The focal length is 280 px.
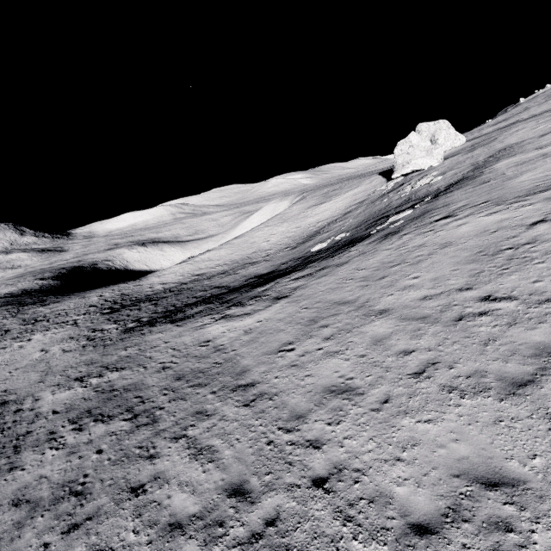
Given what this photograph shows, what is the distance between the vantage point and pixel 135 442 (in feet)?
34.5

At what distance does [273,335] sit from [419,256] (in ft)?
28.8

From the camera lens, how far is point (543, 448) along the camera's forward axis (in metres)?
5.51

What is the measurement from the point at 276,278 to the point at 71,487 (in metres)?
18.7

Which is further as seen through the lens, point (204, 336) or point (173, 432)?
point (204, 336)

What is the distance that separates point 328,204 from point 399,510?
5429 cm

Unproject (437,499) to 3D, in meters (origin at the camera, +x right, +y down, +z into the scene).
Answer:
(3.22, 4.45, 5.47)

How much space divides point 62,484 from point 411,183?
1578 inches

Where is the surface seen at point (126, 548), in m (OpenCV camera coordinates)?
(-3.75, 6.86, 6.92)

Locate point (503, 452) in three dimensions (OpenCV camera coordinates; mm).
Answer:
(4720, 3667, 5711)

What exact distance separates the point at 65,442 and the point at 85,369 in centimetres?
878

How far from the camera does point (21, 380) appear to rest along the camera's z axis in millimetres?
21750

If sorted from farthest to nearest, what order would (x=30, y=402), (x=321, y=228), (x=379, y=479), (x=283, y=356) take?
(x=321, y=228) → (x=30, y=402) → (x=283, y=356) → (x=379, y=479)

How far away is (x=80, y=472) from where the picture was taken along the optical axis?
10039 mm

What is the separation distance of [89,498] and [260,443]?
19.1ft

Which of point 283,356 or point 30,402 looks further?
point 30,402

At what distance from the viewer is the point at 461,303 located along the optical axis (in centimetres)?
1023

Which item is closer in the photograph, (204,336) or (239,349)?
(239,349)

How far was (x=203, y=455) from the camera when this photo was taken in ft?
28.7

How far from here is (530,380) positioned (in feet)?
22.2

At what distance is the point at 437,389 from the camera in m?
7.57

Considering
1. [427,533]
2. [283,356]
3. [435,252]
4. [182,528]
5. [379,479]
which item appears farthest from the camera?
[435,252]

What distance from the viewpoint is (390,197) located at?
36.3 metres
